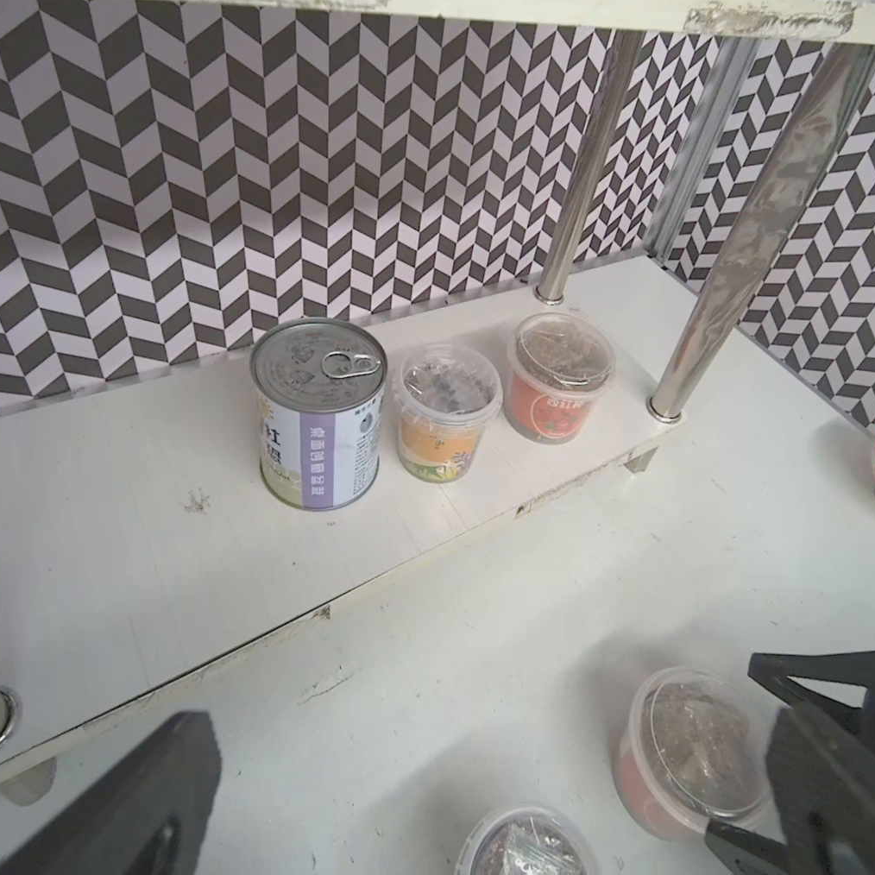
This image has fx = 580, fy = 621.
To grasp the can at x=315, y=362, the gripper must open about 0.064 meters.
